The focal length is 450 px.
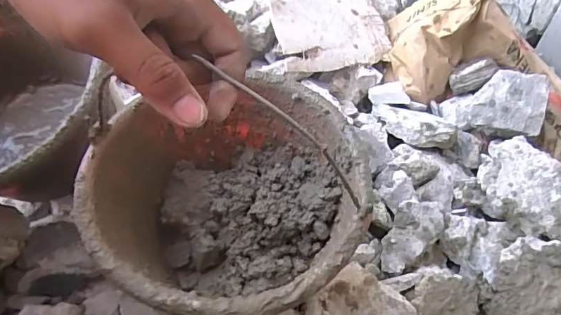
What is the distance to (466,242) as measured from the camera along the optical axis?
2.031 ft

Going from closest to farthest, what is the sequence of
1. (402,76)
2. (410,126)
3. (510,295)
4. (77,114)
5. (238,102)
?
(77,114), (238,102), (510,295), (410,126), (402,76)

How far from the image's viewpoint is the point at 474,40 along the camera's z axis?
0.733 m

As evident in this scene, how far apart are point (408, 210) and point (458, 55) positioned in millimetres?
322

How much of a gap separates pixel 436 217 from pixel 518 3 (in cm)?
59.9

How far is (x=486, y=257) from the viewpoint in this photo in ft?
2.020

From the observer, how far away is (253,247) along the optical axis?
1.455 ft

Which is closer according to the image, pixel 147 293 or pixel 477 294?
pixel 147 293

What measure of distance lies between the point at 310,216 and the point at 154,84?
0.250 meters

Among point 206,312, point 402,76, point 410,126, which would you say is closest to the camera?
point 206,312

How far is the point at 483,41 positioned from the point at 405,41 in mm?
135

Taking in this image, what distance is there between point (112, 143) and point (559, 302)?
1.815ft

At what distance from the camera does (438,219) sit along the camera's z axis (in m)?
0.610

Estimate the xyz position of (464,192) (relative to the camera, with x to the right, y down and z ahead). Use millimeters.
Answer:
(284, 54, 662)

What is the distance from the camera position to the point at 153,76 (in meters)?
0.212

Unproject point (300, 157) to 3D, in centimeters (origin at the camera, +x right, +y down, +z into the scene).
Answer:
(2.4, 0.0, 49.1)

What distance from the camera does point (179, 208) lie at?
0.491 meters

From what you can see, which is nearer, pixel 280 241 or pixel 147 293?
pixel 147 293

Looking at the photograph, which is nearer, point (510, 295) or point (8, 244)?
point (8, 244)

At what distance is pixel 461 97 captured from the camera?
771mm

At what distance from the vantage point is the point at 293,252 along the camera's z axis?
17.51 inches

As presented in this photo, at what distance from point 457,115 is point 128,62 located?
67.6 centimetres

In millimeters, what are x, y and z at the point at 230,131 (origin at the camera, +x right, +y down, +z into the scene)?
(-54, -29, 513)
